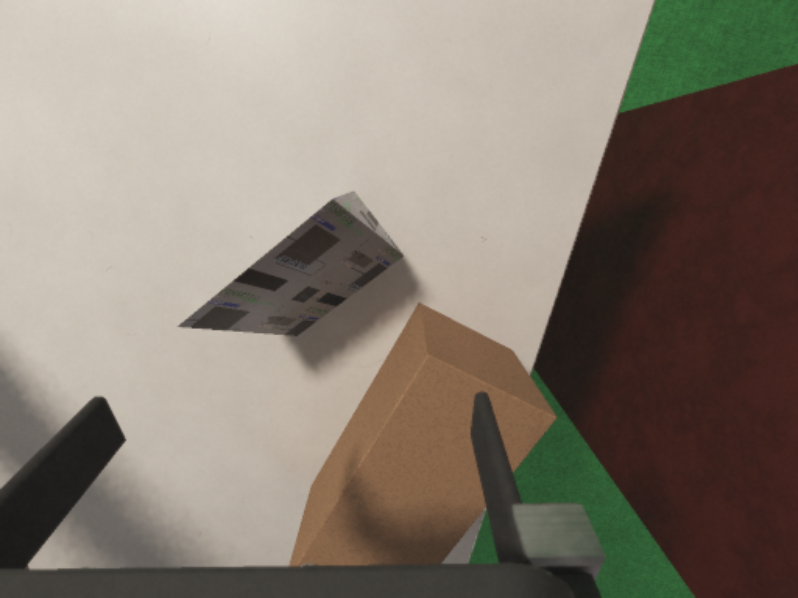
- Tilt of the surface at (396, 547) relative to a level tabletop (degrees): 0
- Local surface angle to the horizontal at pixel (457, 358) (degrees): 90
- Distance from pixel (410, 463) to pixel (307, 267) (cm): 12.5
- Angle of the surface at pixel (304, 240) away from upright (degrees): 32
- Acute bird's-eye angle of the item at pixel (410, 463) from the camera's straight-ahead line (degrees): 29
